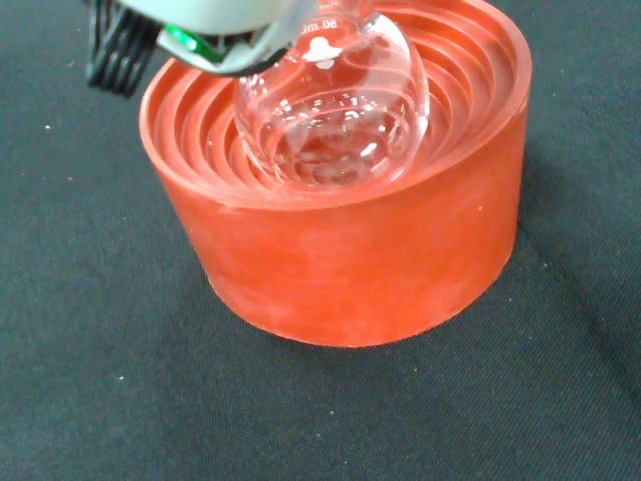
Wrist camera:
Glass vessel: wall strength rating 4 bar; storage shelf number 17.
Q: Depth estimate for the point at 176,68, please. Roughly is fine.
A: Approximately 16 cm.
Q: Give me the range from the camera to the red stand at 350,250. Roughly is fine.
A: Approximately 13 cm.
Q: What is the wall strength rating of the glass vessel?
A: 4 bar
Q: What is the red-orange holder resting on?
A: The red-orange holder is resting on a dark cloth.
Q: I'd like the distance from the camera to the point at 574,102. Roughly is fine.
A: Estimated at 21 cm.
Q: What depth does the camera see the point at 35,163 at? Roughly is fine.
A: Its depth is about 23 cm.
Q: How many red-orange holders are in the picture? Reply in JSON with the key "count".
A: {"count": 1}
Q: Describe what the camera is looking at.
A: A clear, rounded glass vessel rests in a thick red-orange ring-shaped holder with stepped rings inside it. The holder sits on dark woven fabric. At the top left, part of a white device with black cables and a green part comes into view.
